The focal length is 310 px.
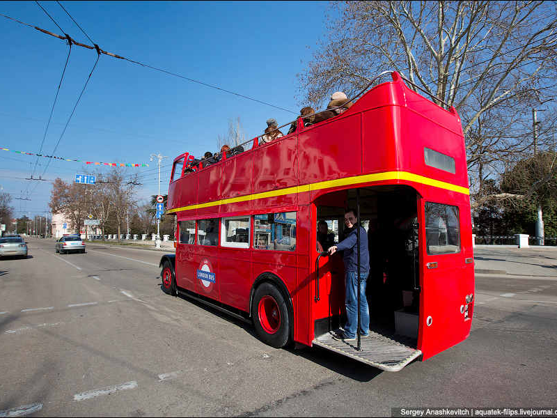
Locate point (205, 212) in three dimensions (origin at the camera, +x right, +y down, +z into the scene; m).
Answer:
(-1.68, 0.09, 7.11)

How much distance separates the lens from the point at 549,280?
1014cm

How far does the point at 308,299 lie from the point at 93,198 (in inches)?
1822

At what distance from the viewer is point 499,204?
17.5 metres

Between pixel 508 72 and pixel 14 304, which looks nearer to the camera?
pixel 14 304

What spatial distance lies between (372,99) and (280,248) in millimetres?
2518

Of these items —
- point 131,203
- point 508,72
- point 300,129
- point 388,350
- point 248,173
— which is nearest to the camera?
point 388,350

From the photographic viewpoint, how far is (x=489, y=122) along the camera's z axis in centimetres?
1582

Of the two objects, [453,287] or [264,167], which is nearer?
[453,287]

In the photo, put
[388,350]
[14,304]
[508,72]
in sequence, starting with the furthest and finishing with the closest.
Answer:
[508,72]
[388,350]
[14,304]

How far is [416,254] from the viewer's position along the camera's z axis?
4.99 metres

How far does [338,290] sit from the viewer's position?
4695 mm

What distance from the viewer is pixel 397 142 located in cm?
356

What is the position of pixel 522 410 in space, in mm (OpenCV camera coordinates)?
(2413, 1992, 3047)

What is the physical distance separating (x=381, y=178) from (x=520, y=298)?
30.5 ft

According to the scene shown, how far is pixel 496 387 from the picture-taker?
356 cm

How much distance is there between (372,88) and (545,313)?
6597 mm

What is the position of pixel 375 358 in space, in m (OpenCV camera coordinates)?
(1.13, 1.73, 3.57)

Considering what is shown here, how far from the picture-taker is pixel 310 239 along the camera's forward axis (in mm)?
4398

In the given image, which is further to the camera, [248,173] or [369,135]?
[248,173]

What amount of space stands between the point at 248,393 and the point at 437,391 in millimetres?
2129

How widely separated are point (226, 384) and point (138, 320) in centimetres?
311

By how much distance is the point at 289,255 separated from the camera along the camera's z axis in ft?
15.4
